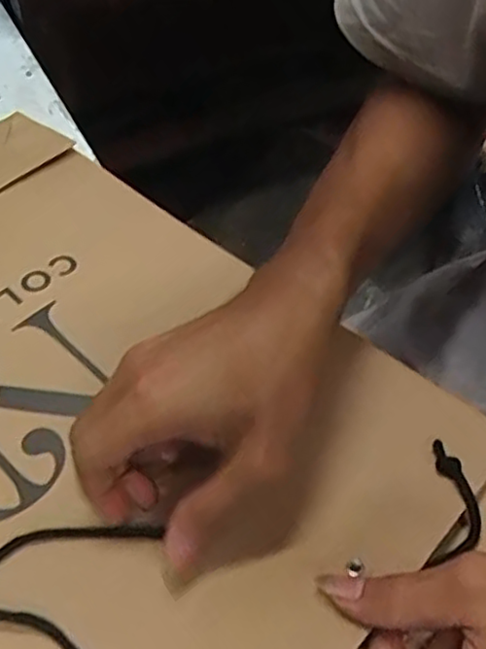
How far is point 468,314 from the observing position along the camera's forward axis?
0.494 metres

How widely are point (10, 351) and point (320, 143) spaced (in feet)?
4.690

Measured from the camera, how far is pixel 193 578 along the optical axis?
31.2cm

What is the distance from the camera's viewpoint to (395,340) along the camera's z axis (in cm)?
50.7

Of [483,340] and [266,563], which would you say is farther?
[483,340]

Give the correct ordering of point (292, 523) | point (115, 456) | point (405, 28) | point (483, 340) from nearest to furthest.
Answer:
point (115, 456), point (292, 523), point (405, 28), point (483, 340)

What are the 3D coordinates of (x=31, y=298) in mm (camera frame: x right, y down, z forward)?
(-130, -16, 405)

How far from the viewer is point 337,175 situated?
0.383 m

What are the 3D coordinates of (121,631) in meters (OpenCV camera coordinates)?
(-0.052, 0.130, 0.297)

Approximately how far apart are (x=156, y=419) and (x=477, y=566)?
0.134 meters

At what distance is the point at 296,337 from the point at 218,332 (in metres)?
0.035

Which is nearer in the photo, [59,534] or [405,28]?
[59,534]

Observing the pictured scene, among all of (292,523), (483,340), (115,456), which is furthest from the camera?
(483,340)

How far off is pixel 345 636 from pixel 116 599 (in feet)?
0.326

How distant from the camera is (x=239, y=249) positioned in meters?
1.463

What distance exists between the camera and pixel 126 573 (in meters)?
0.311

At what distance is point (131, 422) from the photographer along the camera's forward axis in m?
0.281

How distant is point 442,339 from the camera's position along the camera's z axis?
0.495 metres

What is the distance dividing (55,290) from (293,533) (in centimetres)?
20.4

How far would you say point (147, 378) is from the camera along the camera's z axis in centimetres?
27.9

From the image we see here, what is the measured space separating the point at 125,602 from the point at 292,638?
7.3 centimetres

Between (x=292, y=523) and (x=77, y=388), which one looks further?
(x=77, y=388)

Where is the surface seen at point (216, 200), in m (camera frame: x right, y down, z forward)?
(-0.061, -0.285, 1.501)
